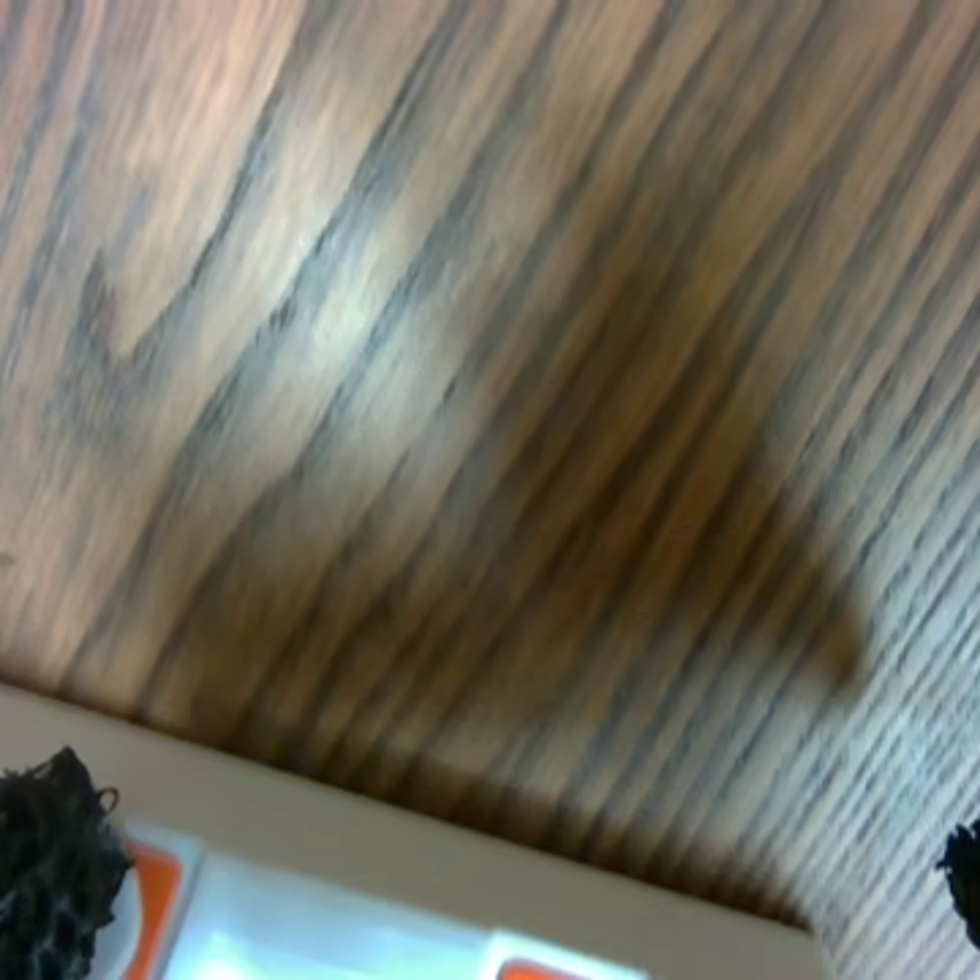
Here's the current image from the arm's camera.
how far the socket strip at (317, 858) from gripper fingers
3.0 centimeters
